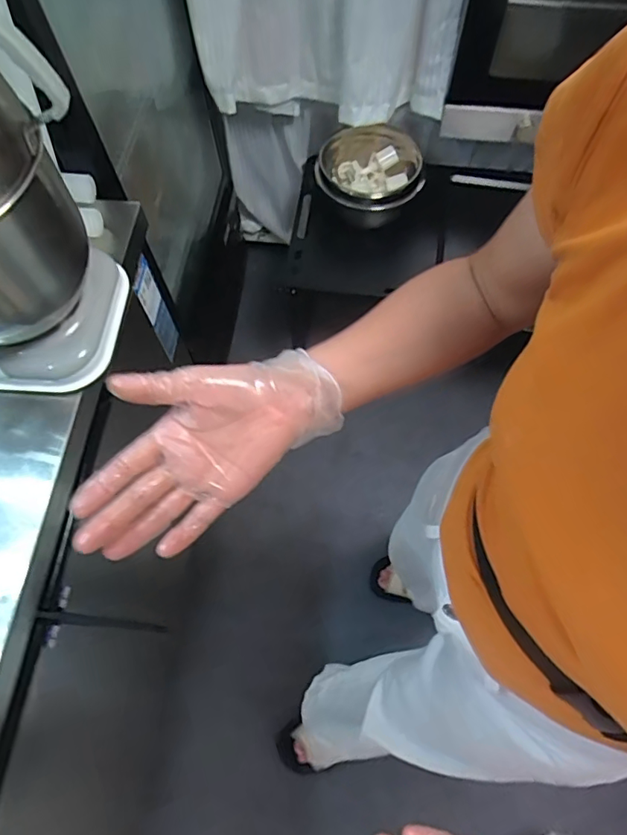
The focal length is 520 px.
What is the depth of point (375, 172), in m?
1.21
